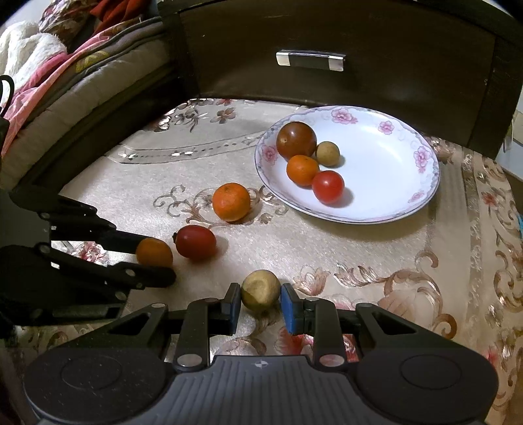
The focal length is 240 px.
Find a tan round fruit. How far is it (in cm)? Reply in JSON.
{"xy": [260, 286], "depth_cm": 13.4}
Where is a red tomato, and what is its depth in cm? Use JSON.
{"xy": [327, 183], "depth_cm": 19.2}
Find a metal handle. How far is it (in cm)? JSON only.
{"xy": [327, 61], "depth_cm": 23.4}
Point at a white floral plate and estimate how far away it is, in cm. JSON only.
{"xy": [389, 167], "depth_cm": 22.2}
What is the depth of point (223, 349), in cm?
15.7
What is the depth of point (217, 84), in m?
0.36
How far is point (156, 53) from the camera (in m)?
0.34
